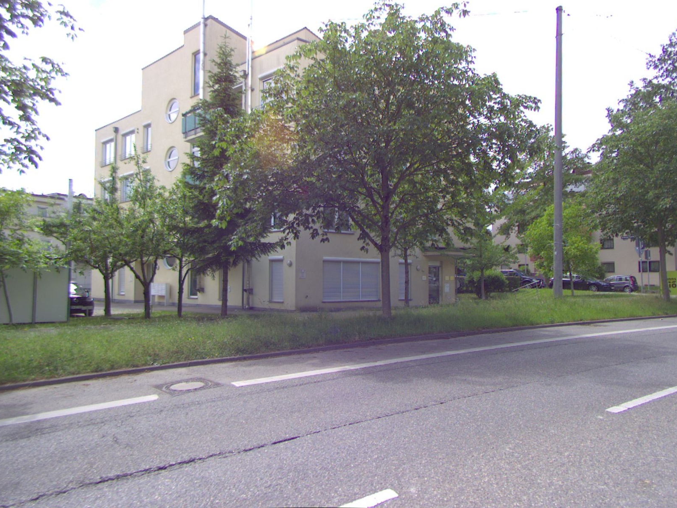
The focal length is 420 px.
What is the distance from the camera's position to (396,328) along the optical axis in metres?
9.94

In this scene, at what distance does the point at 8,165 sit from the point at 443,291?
2132 cm

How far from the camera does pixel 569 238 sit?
2419 centimetres

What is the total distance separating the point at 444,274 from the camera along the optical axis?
2480cm

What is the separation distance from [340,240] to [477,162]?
10334 mm

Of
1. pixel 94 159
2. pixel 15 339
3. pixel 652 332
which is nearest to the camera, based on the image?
pixel 15 339

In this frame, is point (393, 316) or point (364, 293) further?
point (364, 293)

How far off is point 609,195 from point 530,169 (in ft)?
94.3

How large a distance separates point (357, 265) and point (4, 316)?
47.6 ft

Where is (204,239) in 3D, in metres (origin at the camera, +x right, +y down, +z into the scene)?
(-4.68, -0.47, 14.36)

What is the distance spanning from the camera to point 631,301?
16.4 meters

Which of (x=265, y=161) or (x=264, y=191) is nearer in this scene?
(x=264, y=191)

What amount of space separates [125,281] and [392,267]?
17801 millimetres

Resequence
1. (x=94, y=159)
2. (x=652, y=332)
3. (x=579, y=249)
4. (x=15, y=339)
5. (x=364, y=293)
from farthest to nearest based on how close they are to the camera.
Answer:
(x=94, y=159) > (x=579, y=249) > (x=364, y=293) > (x=652, y=332) > (x=15, y=339)

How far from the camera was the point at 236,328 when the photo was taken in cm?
974

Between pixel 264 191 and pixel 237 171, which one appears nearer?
pixel 237 171

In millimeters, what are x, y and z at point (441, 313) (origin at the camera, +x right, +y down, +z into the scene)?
(2872, 1599, 11782)

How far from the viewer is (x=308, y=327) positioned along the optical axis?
926cm

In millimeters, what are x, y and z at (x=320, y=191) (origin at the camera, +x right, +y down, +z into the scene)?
(-475, -1579, 11068)

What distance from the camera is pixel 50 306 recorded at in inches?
539

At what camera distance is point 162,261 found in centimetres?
2492

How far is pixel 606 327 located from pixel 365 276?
38.7 ft

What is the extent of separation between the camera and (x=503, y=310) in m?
12.8
